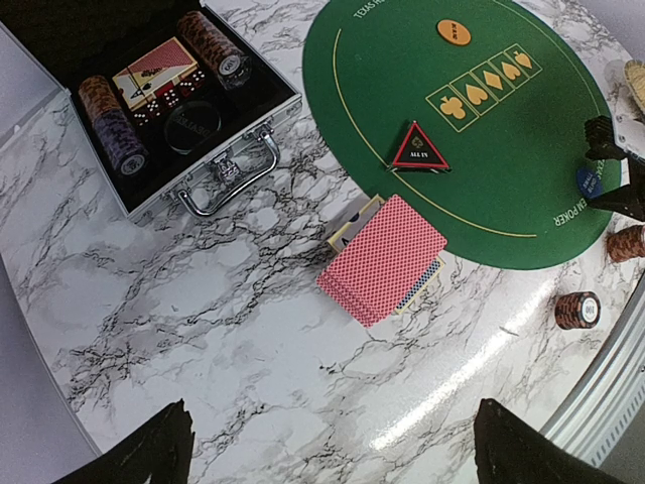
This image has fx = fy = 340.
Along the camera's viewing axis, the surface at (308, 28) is 37 cm out.
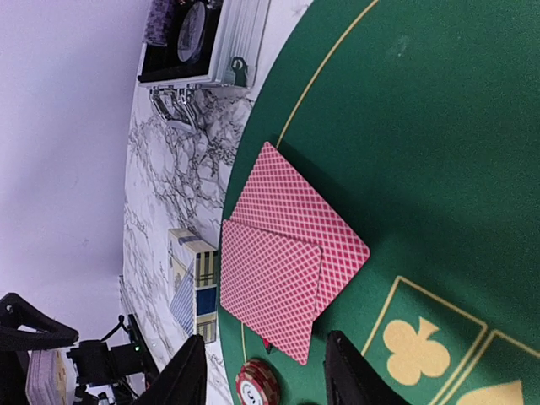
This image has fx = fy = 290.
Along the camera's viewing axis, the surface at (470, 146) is 8 cm out.
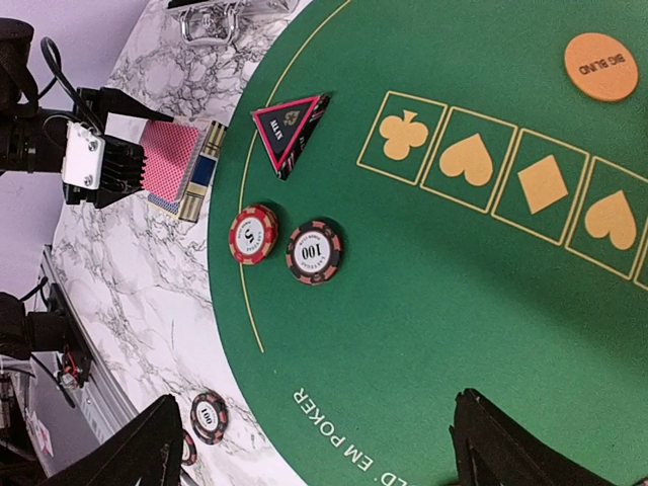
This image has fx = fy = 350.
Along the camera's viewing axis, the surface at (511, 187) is 17 cm out.
